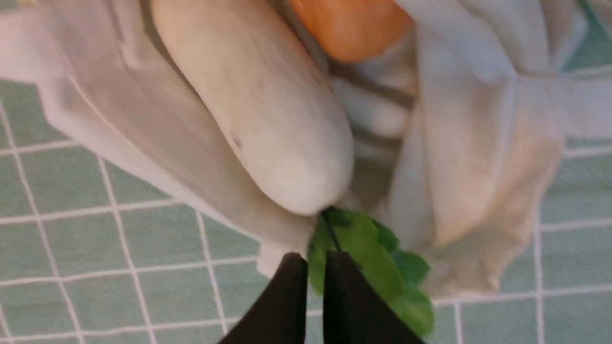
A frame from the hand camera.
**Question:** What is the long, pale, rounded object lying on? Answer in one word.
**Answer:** Cloth

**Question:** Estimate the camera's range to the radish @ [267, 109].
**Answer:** 0.172 m

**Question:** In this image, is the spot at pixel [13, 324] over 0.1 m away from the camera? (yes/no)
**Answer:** Yes

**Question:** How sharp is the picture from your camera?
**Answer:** Soft and somewhat blurry

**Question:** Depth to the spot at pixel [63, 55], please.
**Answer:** 0.156 m

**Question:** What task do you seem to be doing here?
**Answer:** Reaching for a vegetable-like item

